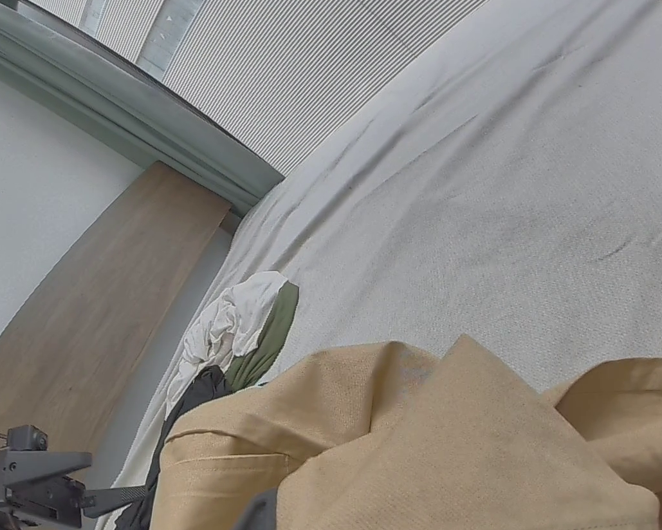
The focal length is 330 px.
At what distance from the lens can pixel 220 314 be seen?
0.561 m

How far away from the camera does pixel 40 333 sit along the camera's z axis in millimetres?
700

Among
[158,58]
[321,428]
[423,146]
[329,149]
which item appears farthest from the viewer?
[158,58]

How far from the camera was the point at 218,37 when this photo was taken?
1.086 meters

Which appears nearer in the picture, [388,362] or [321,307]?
[388,362]

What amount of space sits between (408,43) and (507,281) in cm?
109.9

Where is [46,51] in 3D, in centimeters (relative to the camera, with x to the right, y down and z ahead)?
(-105.3, -89.6, 91.6)

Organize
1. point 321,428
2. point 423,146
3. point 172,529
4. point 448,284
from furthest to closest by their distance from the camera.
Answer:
point 423,146, point 448,284, point 321,428, point 172,529

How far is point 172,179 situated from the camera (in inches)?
51.29

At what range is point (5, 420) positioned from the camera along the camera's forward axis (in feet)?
1.736

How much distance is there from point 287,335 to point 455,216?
27.6 cm

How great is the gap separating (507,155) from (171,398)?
0.632 metres

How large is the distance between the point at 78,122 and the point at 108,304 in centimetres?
92.1

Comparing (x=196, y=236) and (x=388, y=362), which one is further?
(x=196, y=236)

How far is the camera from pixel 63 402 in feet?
2.140

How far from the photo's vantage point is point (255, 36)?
107.9 cm

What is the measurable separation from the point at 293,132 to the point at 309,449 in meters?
1.297

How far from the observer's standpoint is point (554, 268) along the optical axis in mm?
215

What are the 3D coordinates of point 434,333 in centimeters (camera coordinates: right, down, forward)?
(8.6, 5.4, 26.8)

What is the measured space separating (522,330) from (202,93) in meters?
1.411

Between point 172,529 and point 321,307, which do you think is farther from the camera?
point 321,307

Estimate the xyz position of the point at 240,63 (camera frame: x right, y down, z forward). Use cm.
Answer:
(-31.2, -76.6, 114.6)

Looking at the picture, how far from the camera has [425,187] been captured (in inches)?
16.42
